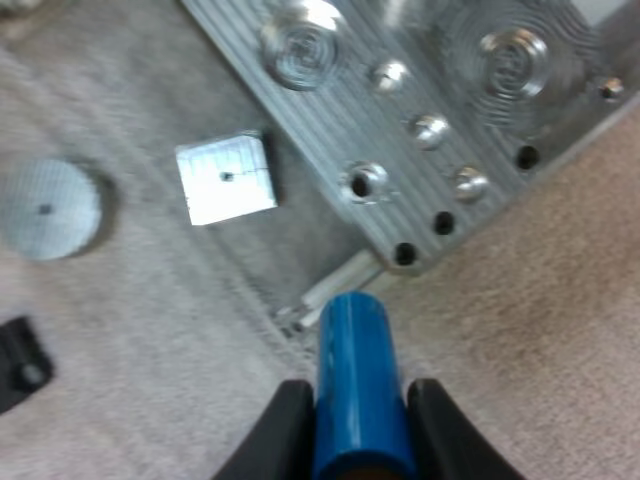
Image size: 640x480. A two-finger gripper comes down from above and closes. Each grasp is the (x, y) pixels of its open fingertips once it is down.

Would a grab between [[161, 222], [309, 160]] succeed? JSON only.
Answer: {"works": true}

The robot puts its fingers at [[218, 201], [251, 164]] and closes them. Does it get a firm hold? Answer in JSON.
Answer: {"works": false, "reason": "too_narrow"}

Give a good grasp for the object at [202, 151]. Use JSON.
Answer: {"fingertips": [[172, 195], [291, 166]]}

